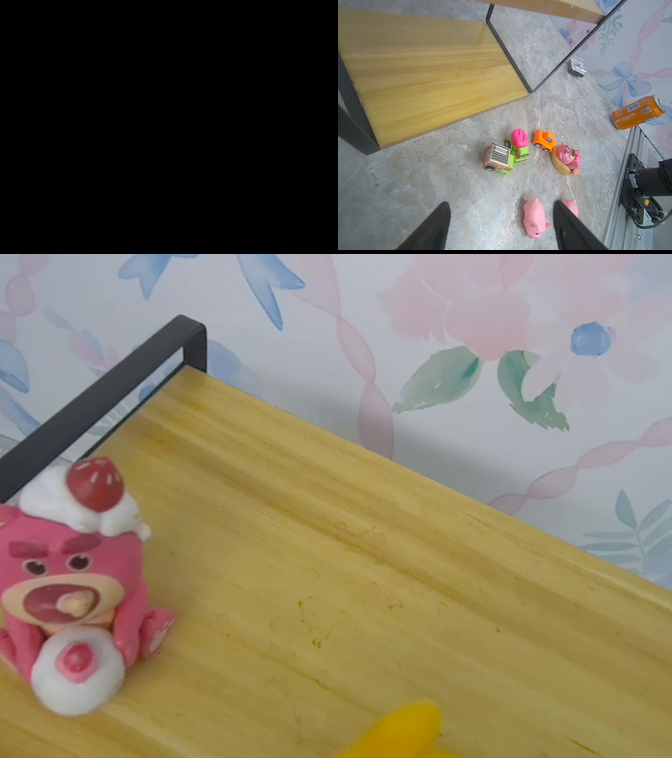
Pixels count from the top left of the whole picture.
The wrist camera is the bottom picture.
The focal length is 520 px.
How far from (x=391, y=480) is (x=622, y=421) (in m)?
0.31

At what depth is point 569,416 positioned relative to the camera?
457 mm

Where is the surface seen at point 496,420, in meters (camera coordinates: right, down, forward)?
(0.146, -0.072, 0.477)

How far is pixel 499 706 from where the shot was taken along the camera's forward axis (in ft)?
0.59

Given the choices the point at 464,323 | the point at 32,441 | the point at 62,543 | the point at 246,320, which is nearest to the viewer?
the point at 62,543

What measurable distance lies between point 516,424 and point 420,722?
0.44 meters

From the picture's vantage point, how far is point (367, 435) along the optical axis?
52.6 centimetres

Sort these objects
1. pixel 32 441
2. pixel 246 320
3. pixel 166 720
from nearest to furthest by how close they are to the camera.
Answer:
pixel 166 720 < pixel 32 441 < pixel 246 320

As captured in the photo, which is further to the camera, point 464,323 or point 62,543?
point 464,323

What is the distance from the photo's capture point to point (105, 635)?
14.3 centimetres

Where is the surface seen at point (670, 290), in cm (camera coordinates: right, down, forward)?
(23.8, -14.4, 37.5)

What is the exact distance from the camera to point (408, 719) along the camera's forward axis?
0.07 metres

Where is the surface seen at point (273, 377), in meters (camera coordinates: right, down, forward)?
(-0.062, -0.116, 0.510)

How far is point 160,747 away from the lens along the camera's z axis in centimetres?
15.0

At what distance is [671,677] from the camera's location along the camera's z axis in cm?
20.2

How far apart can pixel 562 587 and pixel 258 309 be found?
358mm

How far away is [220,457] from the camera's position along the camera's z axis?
22.5cm

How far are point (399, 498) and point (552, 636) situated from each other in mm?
81

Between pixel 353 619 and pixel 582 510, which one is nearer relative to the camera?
pixel 353 619

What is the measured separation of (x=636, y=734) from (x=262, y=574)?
0.14m

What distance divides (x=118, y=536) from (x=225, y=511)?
7.6 centimetres

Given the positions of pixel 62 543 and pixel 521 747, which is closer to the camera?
pixel 62 543

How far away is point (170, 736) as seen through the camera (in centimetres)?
15.2
